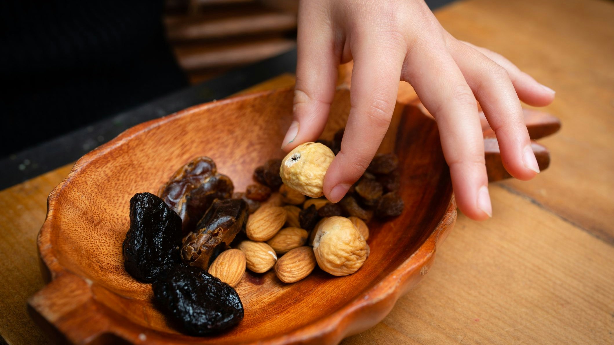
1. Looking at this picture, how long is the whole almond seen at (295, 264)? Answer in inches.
0.8 inches
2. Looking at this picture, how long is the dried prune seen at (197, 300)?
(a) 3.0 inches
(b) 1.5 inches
b
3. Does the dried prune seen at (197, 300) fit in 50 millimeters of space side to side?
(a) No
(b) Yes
b
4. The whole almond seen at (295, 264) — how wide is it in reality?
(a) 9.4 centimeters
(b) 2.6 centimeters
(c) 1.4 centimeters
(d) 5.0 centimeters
c
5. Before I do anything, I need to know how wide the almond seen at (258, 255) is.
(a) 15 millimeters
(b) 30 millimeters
a
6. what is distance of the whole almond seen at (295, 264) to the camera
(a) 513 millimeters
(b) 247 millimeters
b
